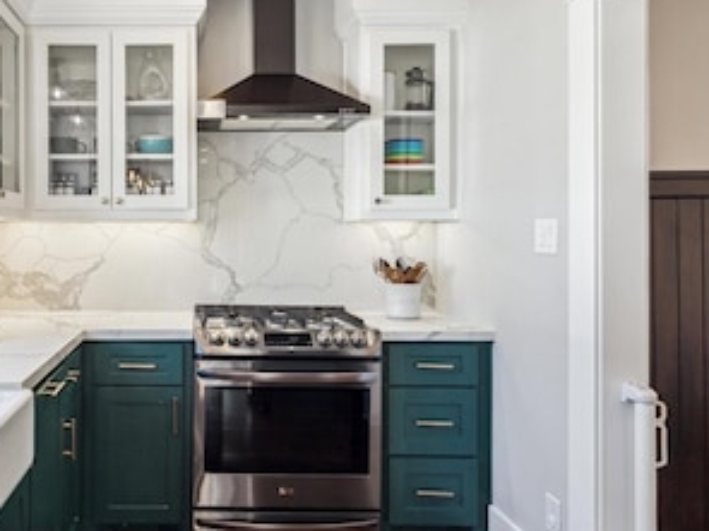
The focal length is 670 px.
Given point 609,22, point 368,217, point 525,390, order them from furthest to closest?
point 368,217 → point 525,390 → point 609,22

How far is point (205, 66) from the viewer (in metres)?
3.30

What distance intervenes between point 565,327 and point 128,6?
222 centimetres

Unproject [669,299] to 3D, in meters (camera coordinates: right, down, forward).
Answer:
(0.99, 0.10, 2.53)

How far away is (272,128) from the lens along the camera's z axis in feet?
10.6

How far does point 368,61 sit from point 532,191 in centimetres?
102

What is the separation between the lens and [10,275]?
3.06 meters

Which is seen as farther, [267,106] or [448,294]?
[448,294]

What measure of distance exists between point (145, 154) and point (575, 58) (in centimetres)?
177

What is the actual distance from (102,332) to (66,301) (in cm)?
67

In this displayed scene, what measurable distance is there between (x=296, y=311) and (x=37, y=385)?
1.53 metres

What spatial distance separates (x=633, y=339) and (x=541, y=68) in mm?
961

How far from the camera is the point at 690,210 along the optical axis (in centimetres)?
251

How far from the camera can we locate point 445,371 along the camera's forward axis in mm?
2944

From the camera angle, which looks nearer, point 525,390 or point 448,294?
point 525,390

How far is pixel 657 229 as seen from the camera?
2494mm

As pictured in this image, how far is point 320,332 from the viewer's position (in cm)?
277

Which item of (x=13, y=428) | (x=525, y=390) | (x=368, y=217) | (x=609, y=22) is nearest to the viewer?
(x=13, y=428)

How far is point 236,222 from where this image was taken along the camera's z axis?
131 inches

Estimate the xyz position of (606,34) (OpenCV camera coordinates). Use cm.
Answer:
(73, -70, 221)

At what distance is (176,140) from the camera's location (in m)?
2.96

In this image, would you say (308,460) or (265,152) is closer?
(308,460)

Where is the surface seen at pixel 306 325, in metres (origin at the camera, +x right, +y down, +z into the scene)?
(-0.22, 0.25, 2.85)
